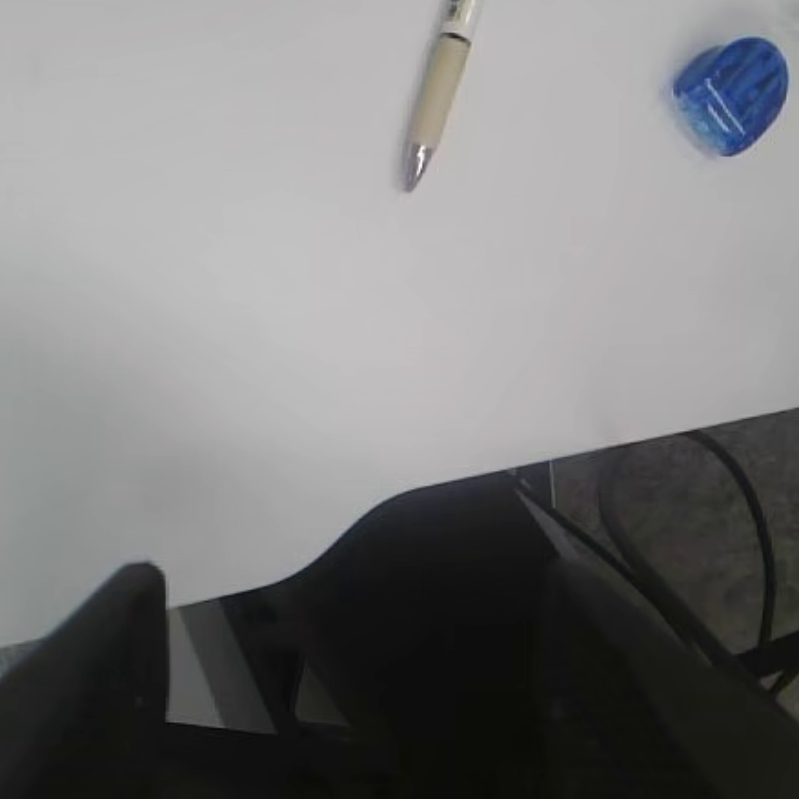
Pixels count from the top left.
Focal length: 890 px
right shift needed to reach the white pen? Write 1 for yes and 0 for no. 1
To line the hand up with the blue pencil sharpener, how far left or right, and how far up or down? A rough figure will do. Tell me briefly. Just 14 cm right and 6 cm up.
How far in front of the tool tip does the blue pencil sharpener sit along the gripper's pointing direction, ignoring sideways offset? A rough figure will do. Tell me briefly. About 26 cm, forward only.
How much approach distance remains between the fingertips and the white pen? A rough figure will do. Tell me briefly. Still 24 cm.
